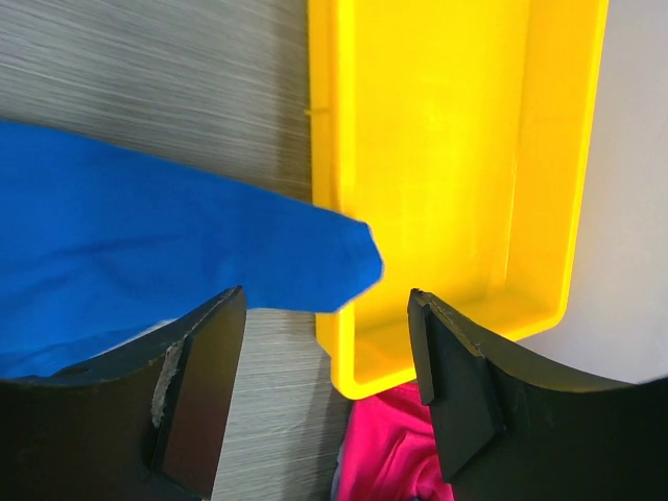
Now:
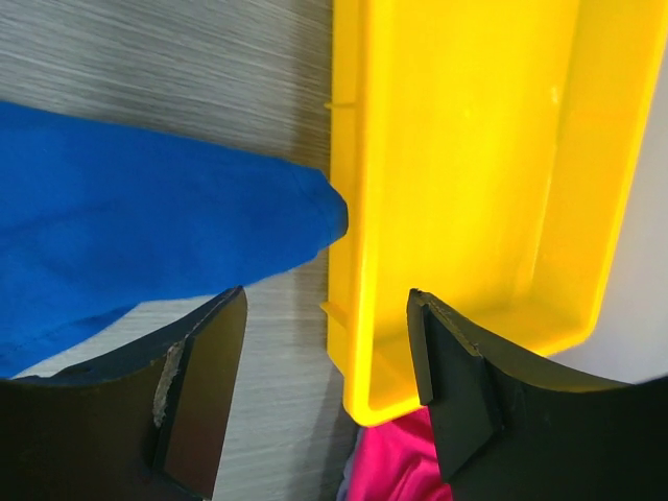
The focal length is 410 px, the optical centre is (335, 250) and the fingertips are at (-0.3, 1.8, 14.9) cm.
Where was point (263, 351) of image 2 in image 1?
[256, 337]
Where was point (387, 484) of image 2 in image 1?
[377, 460]
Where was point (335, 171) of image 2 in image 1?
[316, 172]
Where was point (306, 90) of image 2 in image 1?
[287, 100]
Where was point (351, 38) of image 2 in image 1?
[322, 53]
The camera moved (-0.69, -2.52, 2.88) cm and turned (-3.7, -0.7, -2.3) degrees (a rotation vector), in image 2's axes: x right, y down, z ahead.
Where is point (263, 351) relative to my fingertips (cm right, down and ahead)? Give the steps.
In image 1: (256, 337)
Lens distortion: small
With the camera's turn undone = (256, 337) rotated by (3.7, 0.7, 2.3) degrees = (259, 306)
Disparity in y = 306 − 351 = -45 px
Pixels from centre = 306 − 250 = 56 px
Depth = (focal length × move down − pixels from centre × move ahead) ÷ disparity = (410 × (-2.52) − 56 × 2.88) ÷ (-45) = (-1033.2 − 161.28) ÷ (-45) = -1194.48 ÷ (-45) = 26.5 cm
Right of the camera = (x − centre x) × depth ÷ focal length = (263 − 335) × 26.5 ÷ 410 = -4.7 cm
Down from the camera = (y − centre y) × depth ÷ focal length = (351 − 250) × 26.5 ÷ 410 = 6.5 cm
From the fingertips = (right, down, depth) − fingertips = (-4.7, 6.5, 26.5) − (-0.3, 1.8, 14.9) = (-4.4, 4.7, 11.6) cm
Between the fingers? no
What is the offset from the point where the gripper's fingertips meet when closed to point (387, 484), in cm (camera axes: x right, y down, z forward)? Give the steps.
In image 1: (377, 460)
Lens distortion: small
With the camera's turn undone = (377, 460) rotated by (3.7, 0.7, 2.3) degrees = (373, 429)
Disparity in y = 429 − 484 = -55 px
Pixels from centre = 429 − 250 = 179 px
Depth = (focal length × move down − pixels from centre × move ahead) ÷ disparity = (410 × (-2.52) − 179 × 2.88) ÷ (-55) = (-1033.2 − 515.52) ÷ (-55) = -1548.72 ÷ (-55) = 28.2 cm
Right of the camera ≈ 3.6 cm
Down from the camera ≈ 16.3 cm
From the fingertips = (right, down, depth) − fingertips = (3.6, 16.3, 28.2) − (-0.3, 1.8, 14.9) = (3.9, 14.5, 13.3) cm
Between the fingers? no
